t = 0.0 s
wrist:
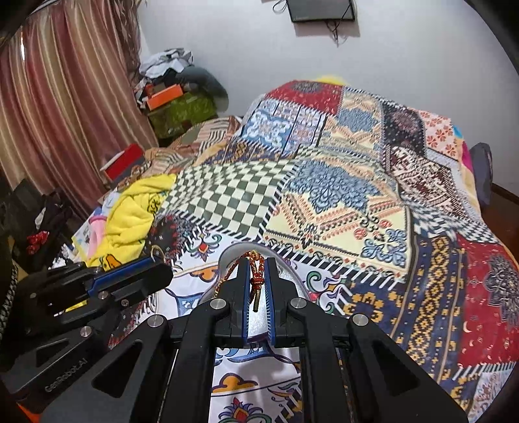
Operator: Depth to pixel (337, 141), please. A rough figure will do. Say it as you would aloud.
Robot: Four hundred fifty-eight millimetres.
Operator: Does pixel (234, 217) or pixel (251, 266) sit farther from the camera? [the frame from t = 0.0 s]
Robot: Pixel (234, 217).
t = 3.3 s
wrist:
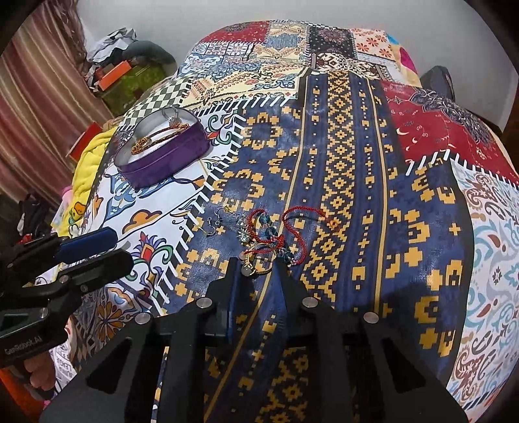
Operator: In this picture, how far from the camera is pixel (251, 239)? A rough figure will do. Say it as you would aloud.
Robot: One hundred thirty-four millimetres.
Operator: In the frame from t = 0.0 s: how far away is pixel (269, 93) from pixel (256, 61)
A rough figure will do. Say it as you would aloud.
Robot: Nine hundred eight millimetres.
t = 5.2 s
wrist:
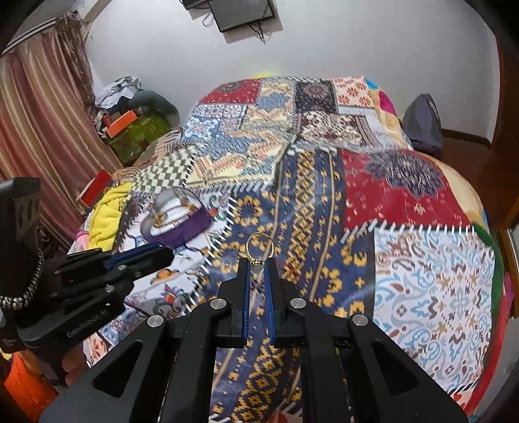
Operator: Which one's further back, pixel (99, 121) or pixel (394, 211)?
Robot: Pixel (99, 121).
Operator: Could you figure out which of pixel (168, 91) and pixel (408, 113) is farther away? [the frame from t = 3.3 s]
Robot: Pixel (168, 91).
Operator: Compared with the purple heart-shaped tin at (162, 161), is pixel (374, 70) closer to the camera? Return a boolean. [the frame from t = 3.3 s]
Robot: False
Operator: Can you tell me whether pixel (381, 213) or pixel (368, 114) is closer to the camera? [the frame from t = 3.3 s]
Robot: Pixel (381, 213).
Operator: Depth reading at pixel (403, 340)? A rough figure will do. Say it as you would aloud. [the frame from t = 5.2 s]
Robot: Eighty-eight millimetres.
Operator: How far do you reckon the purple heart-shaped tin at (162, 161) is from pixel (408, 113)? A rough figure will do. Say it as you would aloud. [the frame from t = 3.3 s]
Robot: Two hundred forty millimetres.
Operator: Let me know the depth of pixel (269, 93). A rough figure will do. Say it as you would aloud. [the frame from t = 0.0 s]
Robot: Five hundred ninety millimetres.
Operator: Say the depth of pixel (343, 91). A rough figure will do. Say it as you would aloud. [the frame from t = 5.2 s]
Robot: Five hundred forty-two millimetres.
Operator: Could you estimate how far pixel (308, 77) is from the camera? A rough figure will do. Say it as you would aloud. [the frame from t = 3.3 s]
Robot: One hundred seventy-three millimetres.
